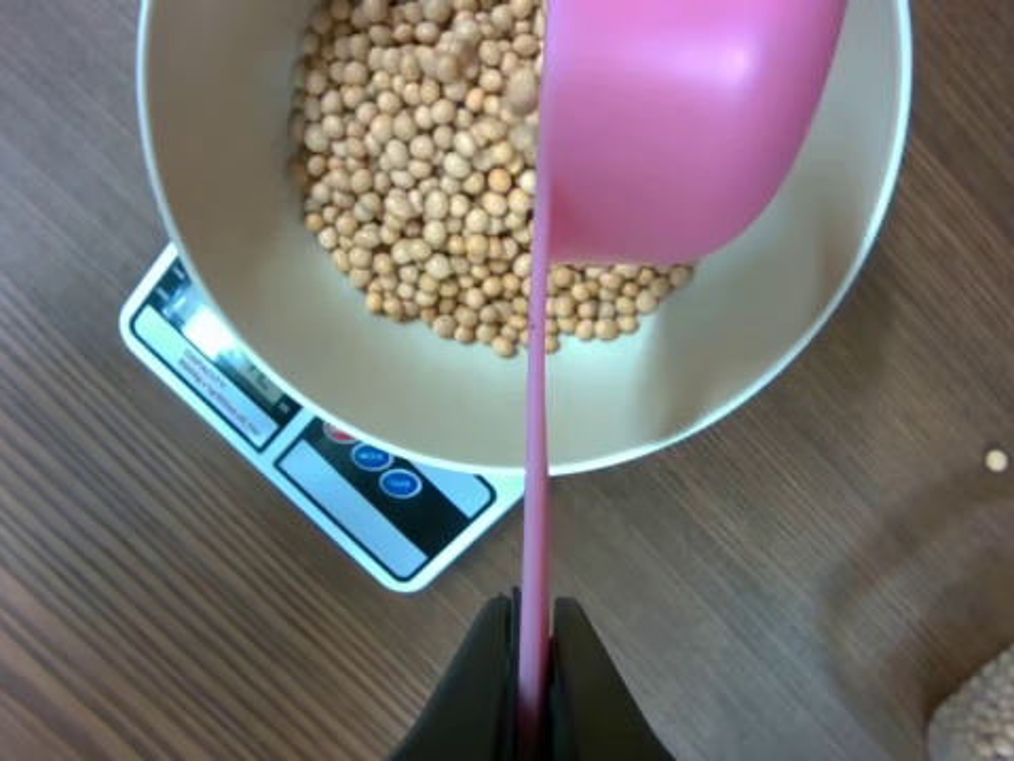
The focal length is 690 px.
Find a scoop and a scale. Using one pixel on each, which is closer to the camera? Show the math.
Scoop: at (683, 81), depth: about 10.2 cm
Scale: at (402, 510), depth: about 25.2 cm
Depths: 10.2 < 25.2
Closer to the camera: scoop
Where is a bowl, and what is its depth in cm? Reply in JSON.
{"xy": [421, 392], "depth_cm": 18.7}
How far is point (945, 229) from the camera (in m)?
0.244
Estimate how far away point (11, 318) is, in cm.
26.7
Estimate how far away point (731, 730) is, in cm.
27.9
